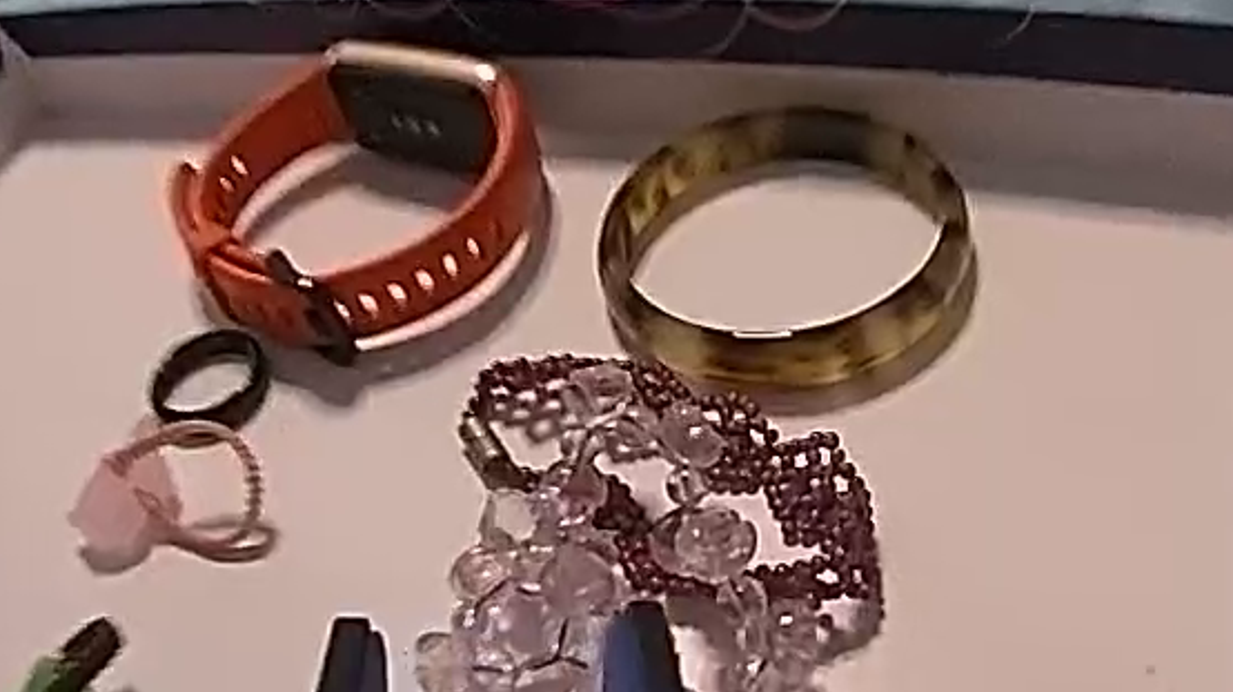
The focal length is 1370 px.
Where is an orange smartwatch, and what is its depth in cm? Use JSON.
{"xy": [448, 114], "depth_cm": 25.3}
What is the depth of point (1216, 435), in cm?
17.8
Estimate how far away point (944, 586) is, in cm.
17.5
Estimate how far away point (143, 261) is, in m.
0.275
